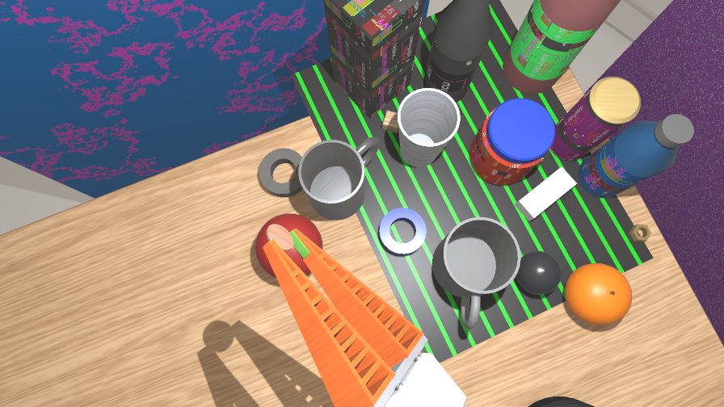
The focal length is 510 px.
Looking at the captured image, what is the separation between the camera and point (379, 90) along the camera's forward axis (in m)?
0.608

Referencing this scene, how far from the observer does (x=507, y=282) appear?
1.721 feet

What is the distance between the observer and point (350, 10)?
1.597 ft

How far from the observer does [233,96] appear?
3.852 feet

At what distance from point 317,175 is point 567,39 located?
1.073ft

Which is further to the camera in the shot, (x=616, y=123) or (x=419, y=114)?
(x=419, y=114)

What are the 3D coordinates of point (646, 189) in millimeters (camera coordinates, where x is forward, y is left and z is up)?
(1100, -615, 31)

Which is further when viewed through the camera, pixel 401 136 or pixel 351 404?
pixel 401 136

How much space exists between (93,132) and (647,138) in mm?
1039

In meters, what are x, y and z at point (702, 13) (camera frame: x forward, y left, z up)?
(0.794, -0.532, 0.297)

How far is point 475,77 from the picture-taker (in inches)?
26.81

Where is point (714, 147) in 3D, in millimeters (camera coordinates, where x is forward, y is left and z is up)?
(874, -606, 97)

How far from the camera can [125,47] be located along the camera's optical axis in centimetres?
87.8

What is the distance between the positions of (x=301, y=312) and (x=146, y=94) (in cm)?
88.8

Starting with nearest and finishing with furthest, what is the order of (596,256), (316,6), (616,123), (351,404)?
(351,404) < (616,123) < (596,256) < (316,6)

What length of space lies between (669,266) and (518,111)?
0.909 ft

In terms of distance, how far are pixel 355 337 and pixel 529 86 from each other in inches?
18.97

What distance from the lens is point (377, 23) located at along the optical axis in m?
0.484

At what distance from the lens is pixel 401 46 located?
550 mm

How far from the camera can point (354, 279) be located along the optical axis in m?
0.336

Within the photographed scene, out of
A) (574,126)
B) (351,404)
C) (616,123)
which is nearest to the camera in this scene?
(351,404)

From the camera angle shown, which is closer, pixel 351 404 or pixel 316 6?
pixel 351 404

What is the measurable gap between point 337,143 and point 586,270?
0.315m
